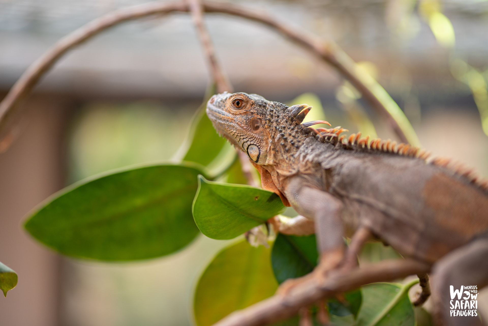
> What size is the large green leaf at pixel x=122, y=215 along its longest edge? Tell me briefly.
I'd say 155 millimeters.
> Give me the depth of the large green leaf at pixel x=122, y=215. Tell me briefly.
Approximately 497 millimeters.
> Can you estimate how wide the large green leaf at pixel x=122, y=215 actually is? Tell me briefly.
About 82 millimeters, judging by the image.
